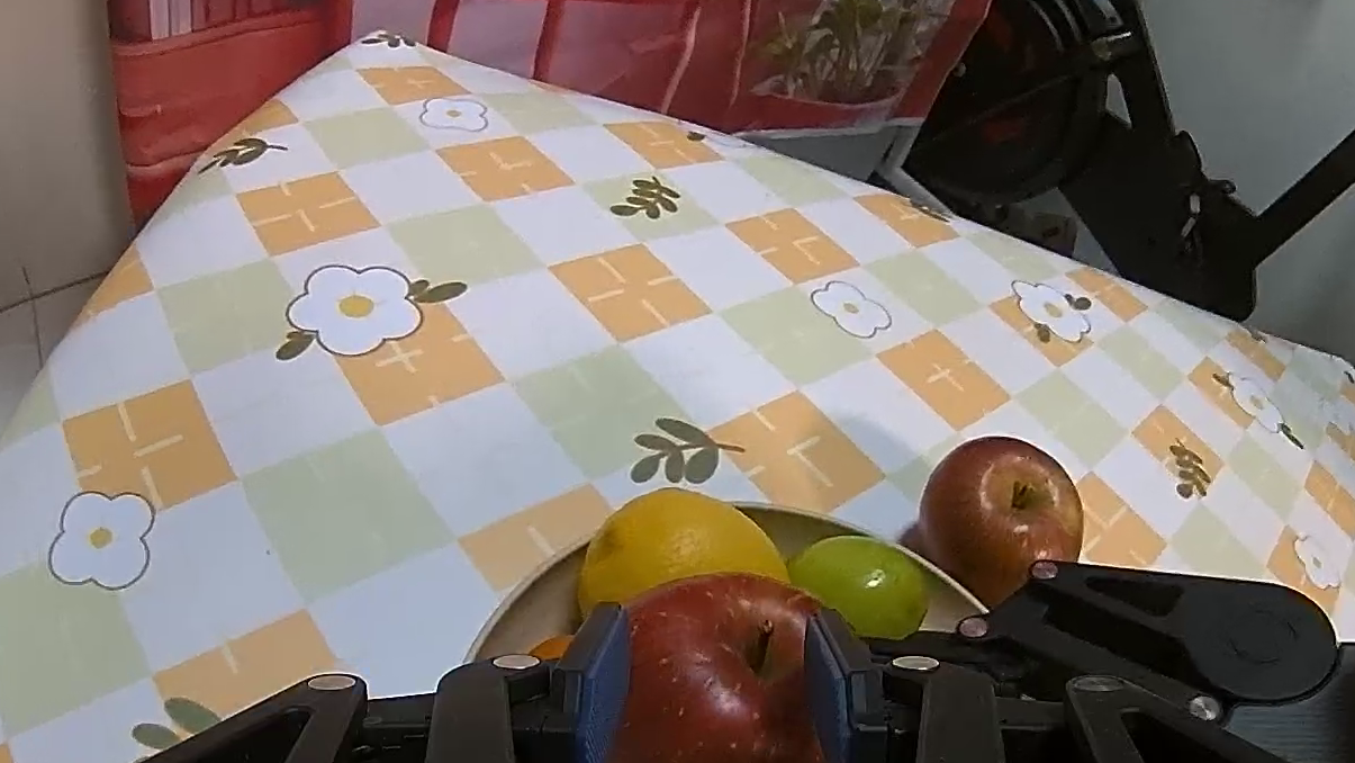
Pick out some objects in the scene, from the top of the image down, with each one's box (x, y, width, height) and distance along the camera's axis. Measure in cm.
1. yellow lemon: [578, 488, 209, 124]; 22.1 cm
2. round plate: [468, 503, 517, 158]; 23.5 cm
3. green lime: [788, 536, 140, 103]; 24.7 cm

